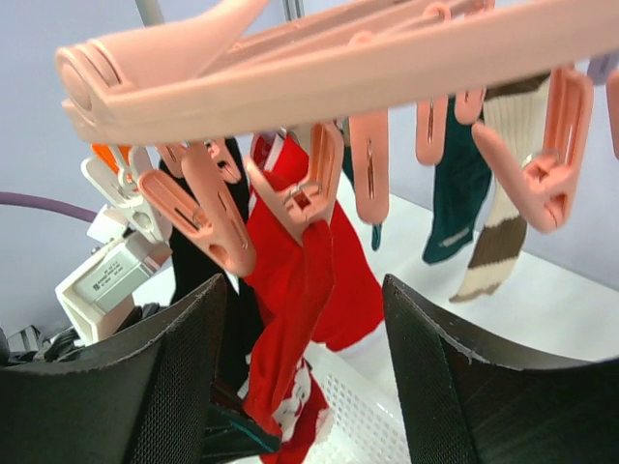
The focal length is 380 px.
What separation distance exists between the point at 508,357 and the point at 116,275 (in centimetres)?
18.7

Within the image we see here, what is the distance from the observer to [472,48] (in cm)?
8.7

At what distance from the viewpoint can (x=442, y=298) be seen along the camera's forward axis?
601 millimetres

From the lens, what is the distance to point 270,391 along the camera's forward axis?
22.5 cm

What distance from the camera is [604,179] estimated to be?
1.688 ft

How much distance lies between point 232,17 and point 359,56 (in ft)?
0.32

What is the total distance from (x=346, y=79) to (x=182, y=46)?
85mm

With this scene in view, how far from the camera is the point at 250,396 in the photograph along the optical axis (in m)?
0.23

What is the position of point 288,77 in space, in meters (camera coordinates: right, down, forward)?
(-0.005, -0.038, 0.093)

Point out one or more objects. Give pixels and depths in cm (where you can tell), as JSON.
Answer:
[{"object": "red sock", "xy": [300, 280]}, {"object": "clip", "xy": [308, 198], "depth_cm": 15.1}]

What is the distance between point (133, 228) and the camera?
0.21 meters

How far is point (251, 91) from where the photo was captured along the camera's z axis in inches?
3.81

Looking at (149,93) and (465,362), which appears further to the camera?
(149,93)

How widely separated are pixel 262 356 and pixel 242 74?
0.17m

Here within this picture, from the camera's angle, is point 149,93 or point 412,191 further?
point 412,191

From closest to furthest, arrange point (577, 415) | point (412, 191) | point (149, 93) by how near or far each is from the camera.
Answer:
1. point (577, 415)
2. point (149, 93)
3. point (412, 191)

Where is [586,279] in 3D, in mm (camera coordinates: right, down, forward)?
(434, 73, 582)

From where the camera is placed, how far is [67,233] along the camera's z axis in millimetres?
670
